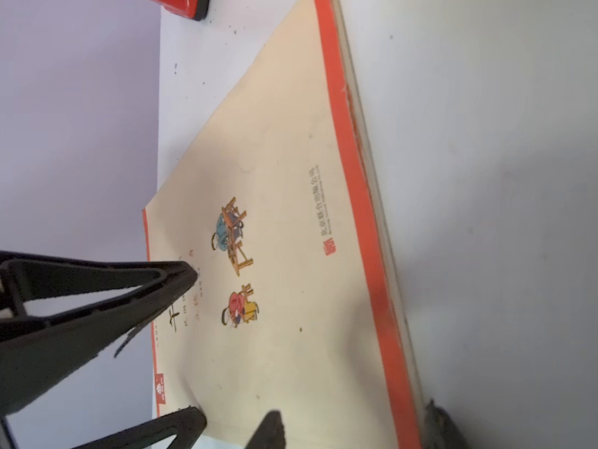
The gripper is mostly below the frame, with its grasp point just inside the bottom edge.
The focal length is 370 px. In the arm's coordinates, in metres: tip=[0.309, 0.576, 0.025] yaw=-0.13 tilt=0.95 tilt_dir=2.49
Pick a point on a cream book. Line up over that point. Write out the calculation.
Cream book: at (286, 331)
Where the gripper would land: (398, 408)
Error right in the image ≈ -0.061 m
Error up in the image ≈ 0.005 m
Image right, in the arm's axes = (cos(yaw), sin(yaw)) = (cos(-0.13), sin(-0.13)) = (0.992, -0.130)
Image up, in the arm's axes = (-sin(yaw), cos(yaw)) = (0.130, 0.992)
Move = error right × image right + error up × image up = -0.061 × (0.992, -0.130) + 0.005 × (0.130, 0.992) = (-0.060, 0.013) m
Goal = tip + move = (0.309, 0.576) + (-0.060, 0.013) = (0.249, 0.589) m
Length of the move = √((-0.060)² + 0.013²) = 0.061 m
Lined up already (within 0.02 m)? 0.061 ≥ 0.02, so no
